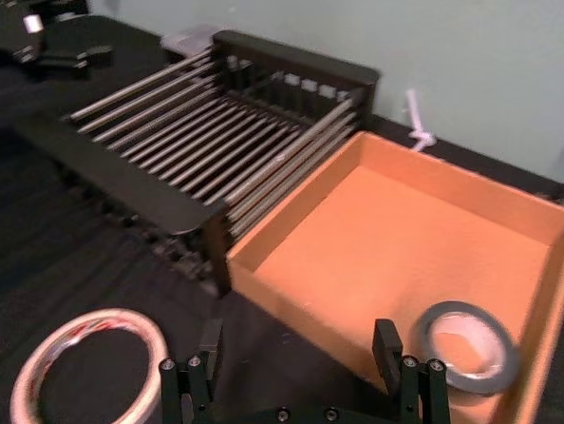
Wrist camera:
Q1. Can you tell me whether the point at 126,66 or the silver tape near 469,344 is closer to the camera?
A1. silver tape near 469,344

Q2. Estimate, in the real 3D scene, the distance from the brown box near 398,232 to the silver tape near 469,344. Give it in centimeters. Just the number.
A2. 10.9

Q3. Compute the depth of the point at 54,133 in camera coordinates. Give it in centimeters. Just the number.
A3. 30.4

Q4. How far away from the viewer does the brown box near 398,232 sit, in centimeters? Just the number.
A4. 33.1

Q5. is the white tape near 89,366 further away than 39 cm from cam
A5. no

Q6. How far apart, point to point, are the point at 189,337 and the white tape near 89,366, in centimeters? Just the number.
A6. 6.8

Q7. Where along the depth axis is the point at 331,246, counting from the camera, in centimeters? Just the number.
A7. 32.1

